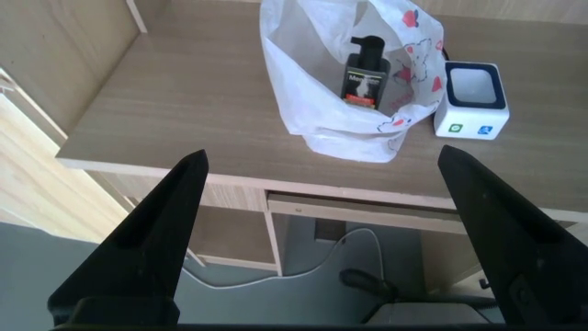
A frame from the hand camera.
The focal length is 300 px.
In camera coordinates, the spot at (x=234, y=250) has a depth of 0.99 m.
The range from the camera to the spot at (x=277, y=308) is 1.00 m.
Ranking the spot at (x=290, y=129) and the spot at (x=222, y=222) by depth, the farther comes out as the spot at (x=222, y=222).
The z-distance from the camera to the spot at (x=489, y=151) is 0.48 m.
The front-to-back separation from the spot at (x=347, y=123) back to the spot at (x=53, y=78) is 0.09 m.
